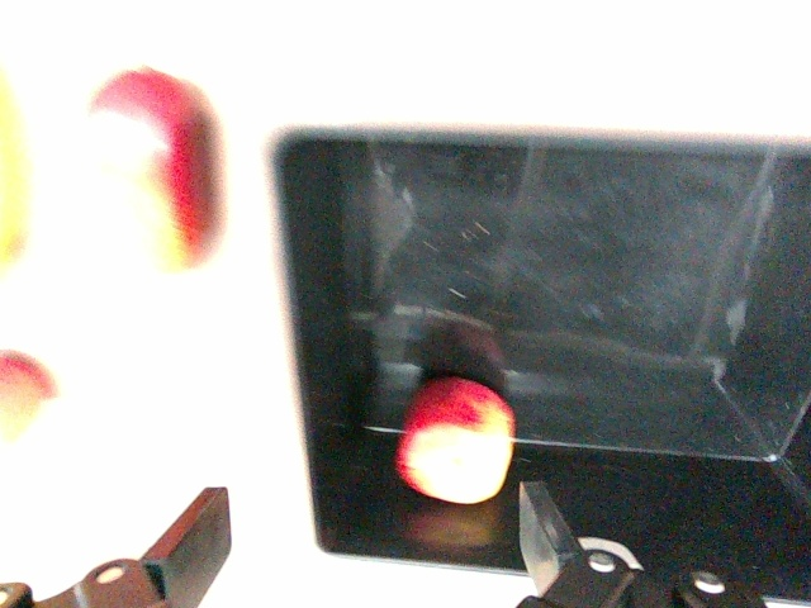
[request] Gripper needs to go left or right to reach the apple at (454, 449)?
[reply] Right
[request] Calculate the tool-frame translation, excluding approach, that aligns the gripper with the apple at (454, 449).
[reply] 0.036 m to the right / 0.031 m down
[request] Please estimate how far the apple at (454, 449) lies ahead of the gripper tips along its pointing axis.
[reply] 0.123 m
